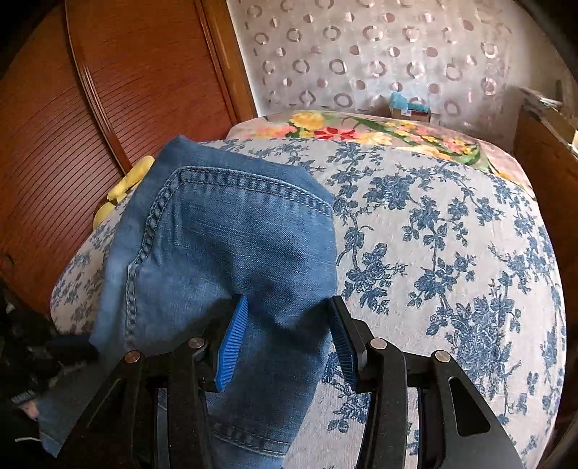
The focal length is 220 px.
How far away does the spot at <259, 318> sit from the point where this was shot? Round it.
11 cm
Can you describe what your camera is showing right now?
A gripper with blue-tipped black fingers is at a piece of dark blue denim with stitched edges, lying on a surface covered by a white cloth with a blue floral pattern, with brown slatted wood panels to the left.
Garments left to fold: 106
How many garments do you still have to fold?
106 garments
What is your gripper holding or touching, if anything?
A piece of blue denim
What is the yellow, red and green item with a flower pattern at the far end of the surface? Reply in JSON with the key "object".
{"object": "cloth"}
